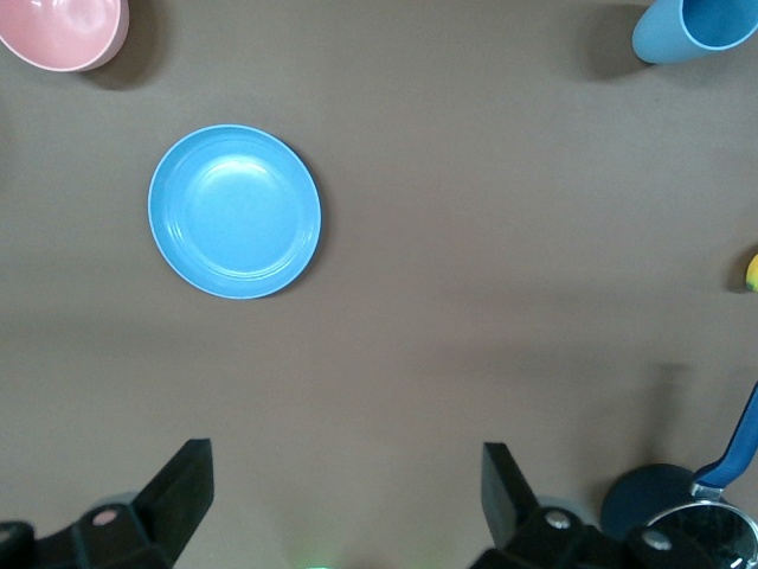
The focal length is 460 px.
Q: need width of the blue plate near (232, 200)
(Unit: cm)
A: Around 19.7 centimeters.
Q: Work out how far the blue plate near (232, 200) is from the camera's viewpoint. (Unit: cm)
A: Around 53.5 centimeters.
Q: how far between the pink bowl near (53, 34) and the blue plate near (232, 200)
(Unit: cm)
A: Around 25.0 centimeters.
